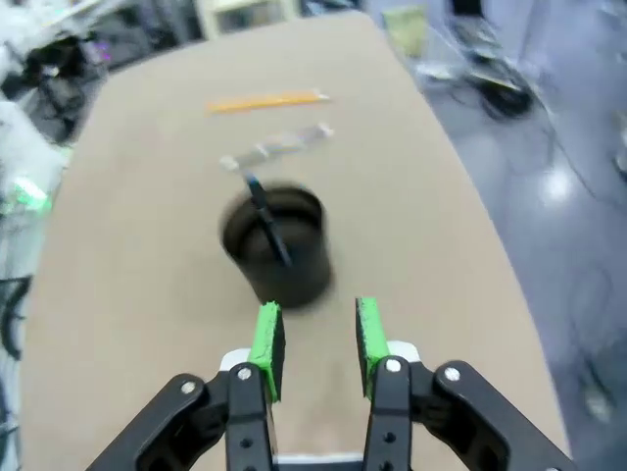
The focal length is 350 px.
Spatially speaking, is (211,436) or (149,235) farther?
(149,235)

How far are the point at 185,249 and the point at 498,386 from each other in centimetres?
35.4

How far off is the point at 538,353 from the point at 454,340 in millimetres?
89

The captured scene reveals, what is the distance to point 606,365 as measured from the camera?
0.969m

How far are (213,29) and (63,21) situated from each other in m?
1.496

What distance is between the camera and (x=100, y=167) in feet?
1.603

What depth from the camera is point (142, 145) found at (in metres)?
0.499

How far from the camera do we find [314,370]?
304mm

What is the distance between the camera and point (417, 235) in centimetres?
36.0

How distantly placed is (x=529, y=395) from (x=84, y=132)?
0.780 meters

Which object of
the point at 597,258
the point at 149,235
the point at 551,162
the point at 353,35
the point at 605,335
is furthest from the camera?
the point at 551,162

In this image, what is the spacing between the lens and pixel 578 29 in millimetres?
2273

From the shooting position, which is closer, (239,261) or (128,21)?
(239,261)

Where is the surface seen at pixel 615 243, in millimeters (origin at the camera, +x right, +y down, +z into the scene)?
(1383, 6, 1204)

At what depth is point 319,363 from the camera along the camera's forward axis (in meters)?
0.307

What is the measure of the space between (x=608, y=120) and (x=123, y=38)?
3376 mm

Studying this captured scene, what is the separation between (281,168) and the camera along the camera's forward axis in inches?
16.98

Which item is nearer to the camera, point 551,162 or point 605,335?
point 605,335

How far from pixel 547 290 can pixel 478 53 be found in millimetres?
1500

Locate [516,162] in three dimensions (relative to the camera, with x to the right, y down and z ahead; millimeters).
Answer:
(983, -388, 1499)

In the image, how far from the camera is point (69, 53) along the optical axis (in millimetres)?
1751

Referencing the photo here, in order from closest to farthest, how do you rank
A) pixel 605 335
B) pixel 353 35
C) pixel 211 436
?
pixel 211 436
pixel 353 35
pixel 605 335

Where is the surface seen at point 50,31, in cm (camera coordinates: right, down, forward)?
(-184.5, -147.2, 165.4)
